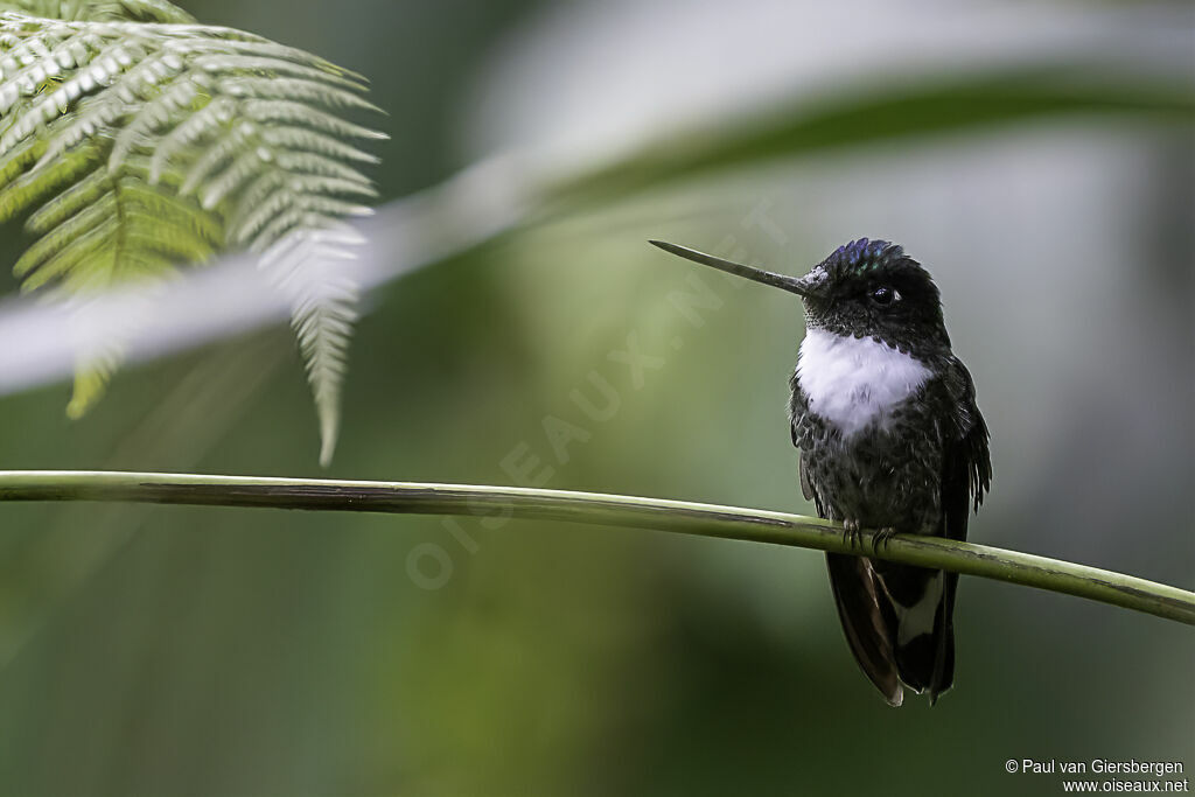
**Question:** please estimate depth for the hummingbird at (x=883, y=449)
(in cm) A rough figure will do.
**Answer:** Close to 30 cm.

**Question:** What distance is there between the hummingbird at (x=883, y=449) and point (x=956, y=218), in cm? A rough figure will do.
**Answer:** It comes to 12 cm.

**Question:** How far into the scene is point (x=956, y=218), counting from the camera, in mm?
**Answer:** About 391 mm.

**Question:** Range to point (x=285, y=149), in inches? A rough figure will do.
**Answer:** Roughly 9 in.

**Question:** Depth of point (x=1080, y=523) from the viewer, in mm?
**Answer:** Estimated at 428 mm.

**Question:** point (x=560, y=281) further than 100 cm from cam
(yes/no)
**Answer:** No.

